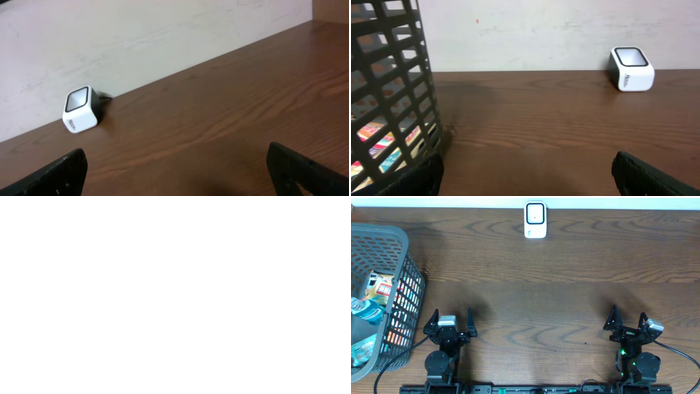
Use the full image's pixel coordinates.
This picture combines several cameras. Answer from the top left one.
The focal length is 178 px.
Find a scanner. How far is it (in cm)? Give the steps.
Pixel: (82, 109)
Endpoints: (62, 117), (100, 101)
Apparent span = sqrt((100 - 62)^2 + (117 - 101)^2) = 41 px
True span: about 11.4 cm
Depth = focal length * true span / apparent span = 178 * 11.4 / 41 = 49.5 cm
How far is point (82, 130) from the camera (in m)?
0.500
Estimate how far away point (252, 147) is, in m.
0.275
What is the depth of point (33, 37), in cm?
50.8
